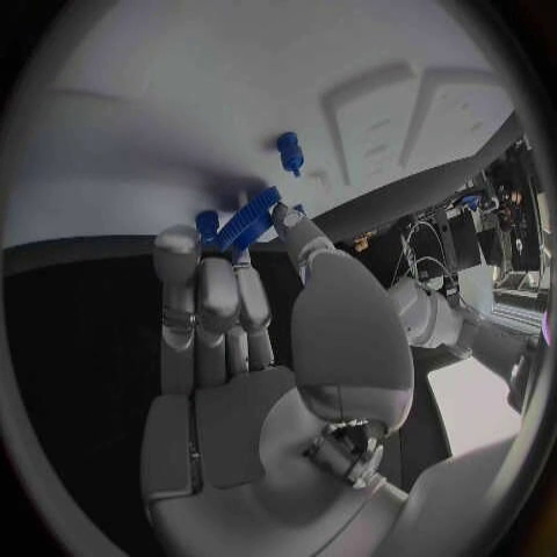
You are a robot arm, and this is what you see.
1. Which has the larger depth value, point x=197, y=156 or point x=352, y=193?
point x=352, y=193
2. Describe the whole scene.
A grey robotic hand is seen through a round fisheye view, reaching toward a pale surface with blue parts near its fingertips. Another robot arm or hand is visible on the right, along with cables and equipment in the background.
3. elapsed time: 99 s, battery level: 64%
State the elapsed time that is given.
The elapsed time is 99 s.
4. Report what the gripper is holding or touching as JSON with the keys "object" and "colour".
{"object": "ridged, gear-like part", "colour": "blue"}
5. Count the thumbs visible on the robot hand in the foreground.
There is one thumb visible on the hand in the foreground.
